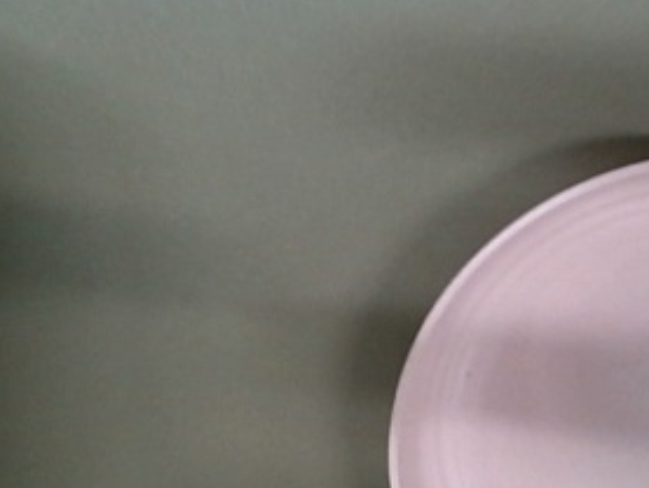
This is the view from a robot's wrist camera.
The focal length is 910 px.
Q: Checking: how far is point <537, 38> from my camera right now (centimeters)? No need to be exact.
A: about 27 centimeters
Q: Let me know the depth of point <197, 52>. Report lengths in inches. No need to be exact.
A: about 11 inches
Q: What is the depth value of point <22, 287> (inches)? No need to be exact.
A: about 12 inches
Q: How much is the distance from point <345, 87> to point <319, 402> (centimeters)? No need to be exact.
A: about 11 centimeters
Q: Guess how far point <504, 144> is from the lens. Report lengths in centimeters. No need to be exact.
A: about 28 centimeters
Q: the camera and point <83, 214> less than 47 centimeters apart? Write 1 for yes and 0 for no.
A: 1
